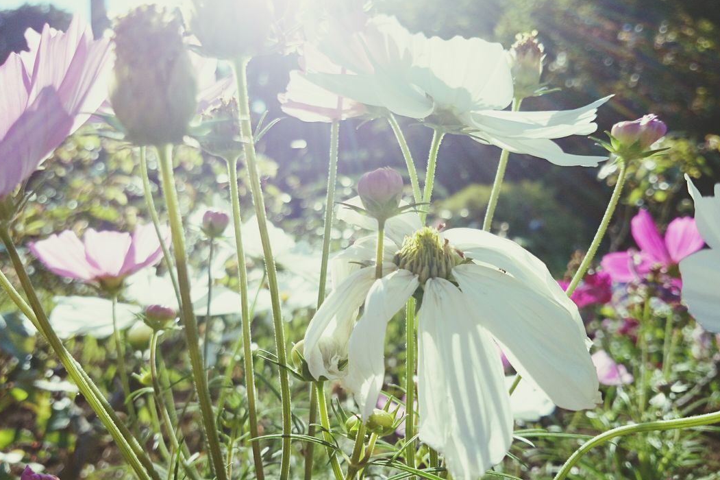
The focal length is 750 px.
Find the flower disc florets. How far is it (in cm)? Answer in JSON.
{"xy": [427, 255], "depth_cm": 15.7}
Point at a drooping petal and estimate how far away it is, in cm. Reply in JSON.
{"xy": [461, 385], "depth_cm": 13.7}
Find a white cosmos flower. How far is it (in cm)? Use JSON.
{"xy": [449, 87], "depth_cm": 15.2}
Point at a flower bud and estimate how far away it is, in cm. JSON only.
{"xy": [152, 77], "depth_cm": 11.4}
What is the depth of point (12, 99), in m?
0.136
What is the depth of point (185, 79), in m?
0.116
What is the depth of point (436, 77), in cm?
15.1
